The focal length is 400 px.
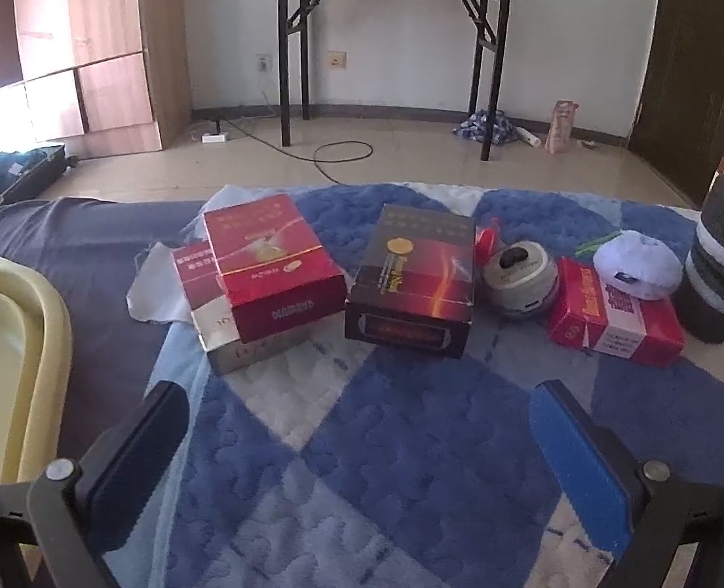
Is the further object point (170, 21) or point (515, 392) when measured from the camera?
point (170, 21)

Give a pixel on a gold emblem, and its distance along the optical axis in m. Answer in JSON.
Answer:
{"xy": [400, 247], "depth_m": 0.202}

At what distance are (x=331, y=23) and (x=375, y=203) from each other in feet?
5.443

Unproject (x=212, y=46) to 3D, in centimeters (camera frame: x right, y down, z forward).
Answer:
(-70.4, -115.4, 154.8)

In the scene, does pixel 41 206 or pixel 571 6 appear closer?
pixel 41 206

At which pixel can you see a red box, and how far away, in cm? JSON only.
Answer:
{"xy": [270, 267], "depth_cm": 19.3}

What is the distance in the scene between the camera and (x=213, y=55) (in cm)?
158.3

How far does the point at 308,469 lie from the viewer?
0.555 ft

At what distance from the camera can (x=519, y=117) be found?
1.798 metres

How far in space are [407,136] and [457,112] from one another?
0.365m

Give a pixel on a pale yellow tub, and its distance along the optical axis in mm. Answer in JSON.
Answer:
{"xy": [41, 310], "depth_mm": 195}

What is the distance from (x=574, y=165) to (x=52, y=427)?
6.391ft

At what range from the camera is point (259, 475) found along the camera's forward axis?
16.6 cm

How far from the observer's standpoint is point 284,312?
188mm

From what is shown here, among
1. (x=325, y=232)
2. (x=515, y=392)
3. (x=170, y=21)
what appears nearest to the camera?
(x=515, y=392)

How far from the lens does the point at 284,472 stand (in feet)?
0.550

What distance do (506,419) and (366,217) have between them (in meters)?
0.173

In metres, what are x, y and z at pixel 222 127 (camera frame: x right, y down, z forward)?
(-0.648, -0.767, 1.682)

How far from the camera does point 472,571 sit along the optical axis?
5.36 inches

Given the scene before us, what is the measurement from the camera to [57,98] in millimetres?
1262
